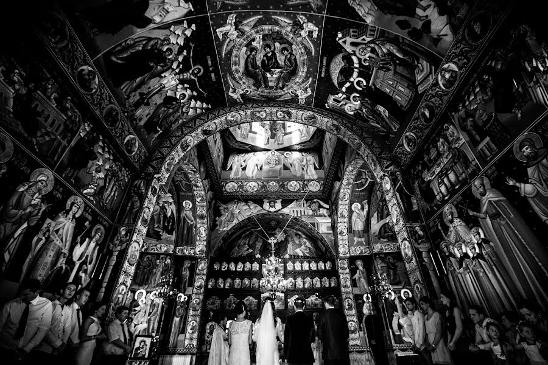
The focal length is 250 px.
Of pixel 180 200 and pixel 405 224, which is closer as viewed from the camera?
pixel 405 224

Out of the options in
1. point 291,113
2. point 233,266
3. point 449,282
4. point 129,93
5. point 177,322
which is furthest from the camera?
point 233,266

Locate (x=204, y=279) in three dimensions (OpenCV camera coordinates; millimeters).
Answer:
(-3162, 4444, 11648)

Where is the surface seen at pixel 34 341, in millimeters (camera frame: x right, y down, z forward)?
(-3603, 2394, 3828)

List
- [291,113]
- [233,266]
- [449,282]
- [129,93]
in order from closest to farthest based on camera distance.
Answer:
[449,282], [129,93], [291,113], [233,266]

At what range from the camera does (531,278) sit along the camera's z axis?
3.49 meters

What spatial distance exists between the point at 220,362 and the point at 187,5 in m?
8.35

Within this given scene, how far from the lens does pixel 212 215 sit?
13055mm

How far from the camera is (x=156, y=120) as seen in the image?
7.08m

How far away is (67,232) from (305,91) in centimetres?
676

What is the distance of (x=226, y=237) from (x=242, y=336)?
24.9 ft

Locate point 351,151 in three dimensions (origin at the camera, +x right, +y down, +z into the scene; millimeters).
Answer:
(3174, -1282, 10406)

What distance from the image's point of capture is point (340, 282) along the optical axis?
11.6 m

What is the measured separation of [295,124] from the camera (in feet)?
43.9

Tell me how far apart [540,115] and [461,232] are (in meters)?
2.38

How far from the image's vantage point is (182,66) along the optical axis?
21.5 ft

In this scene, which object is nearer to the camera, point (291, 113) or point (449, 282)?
point (449, 282)

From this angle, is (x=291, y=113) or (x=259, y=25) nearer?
(x=259, y=25)

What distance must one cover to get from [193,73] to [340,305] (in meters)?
10.8

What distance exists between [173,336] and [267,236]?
20.6ft

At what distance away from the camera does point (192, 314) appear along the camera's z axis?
10.8 metres

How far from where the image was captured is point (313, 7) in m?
5.79

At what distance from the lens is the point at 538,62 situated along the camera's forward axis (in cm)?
334
